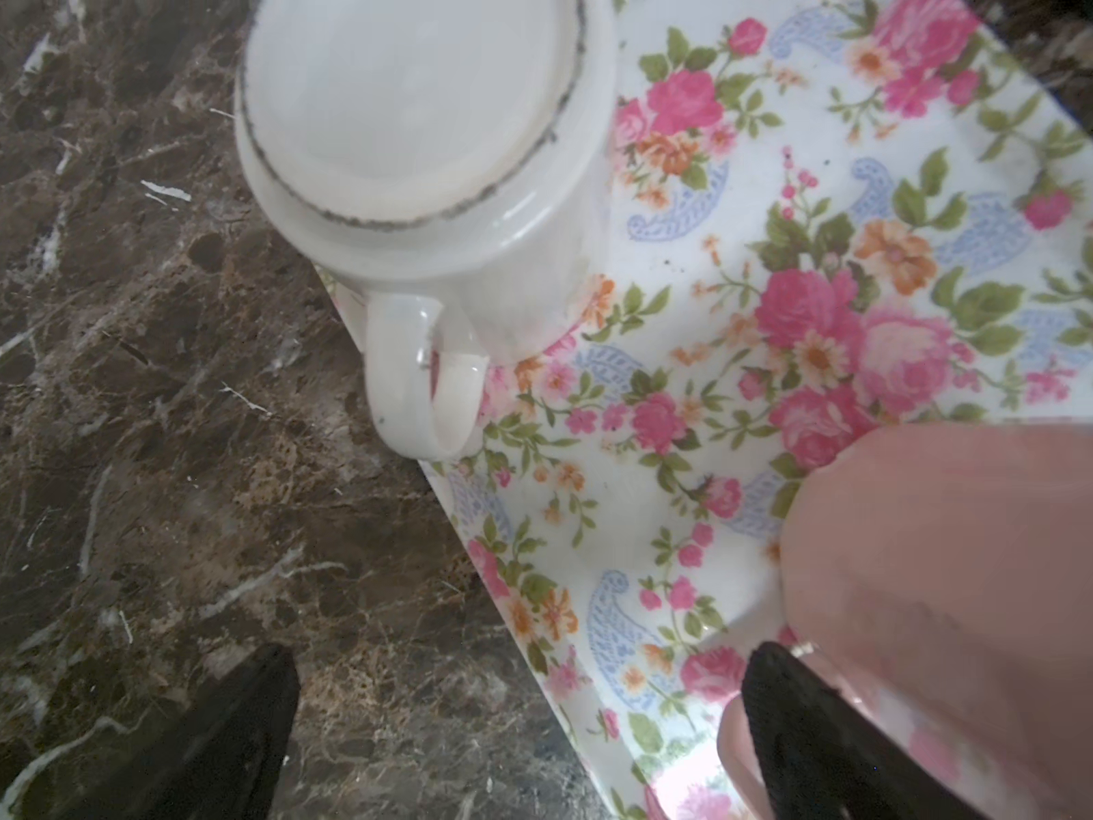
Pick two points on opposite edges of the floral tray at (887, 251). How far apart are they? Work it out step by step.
Actual size: about 21.6 cm
Opposite edges: (488, 591), (1029, 77)
Size in pixels = sqrt((1029 - 488)^2 + (591 - 77)^2) = 746 px
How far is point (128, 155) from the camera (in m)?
0.200
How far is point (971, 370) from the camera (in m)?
0.141
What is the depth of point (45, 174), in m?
0.206
